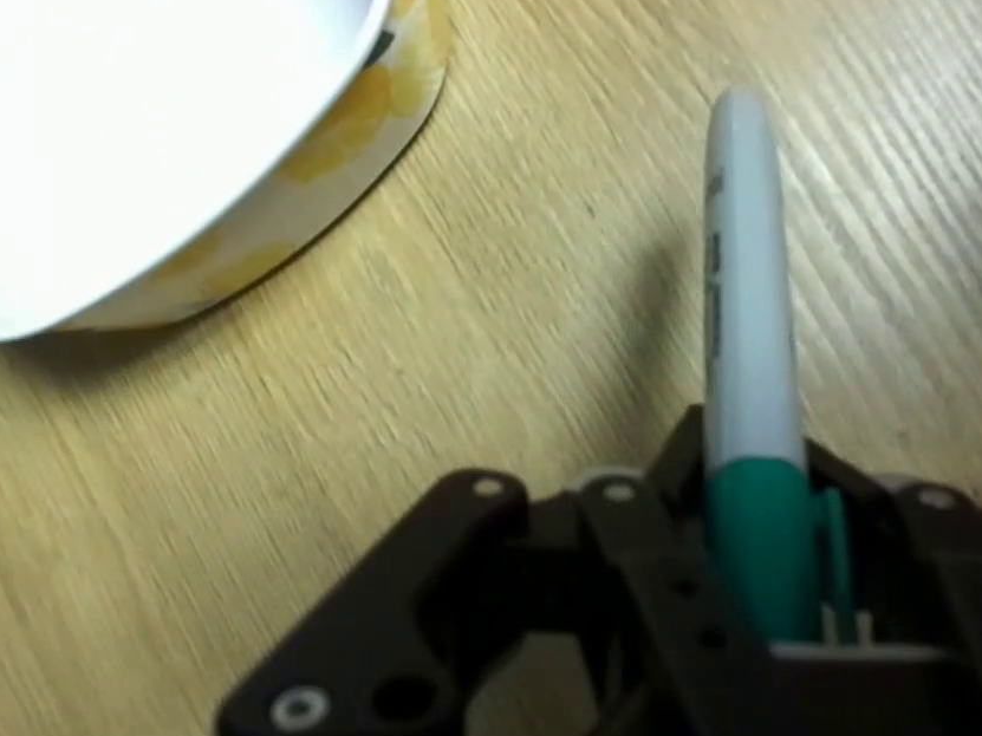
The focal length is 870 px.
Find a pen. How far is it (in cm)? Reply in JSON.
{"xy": [762, 515], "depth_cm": 13.0}
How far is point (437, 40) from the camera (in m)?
0.237
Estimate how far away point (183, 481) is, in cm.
27.1
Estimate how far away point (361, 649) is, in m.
0.092
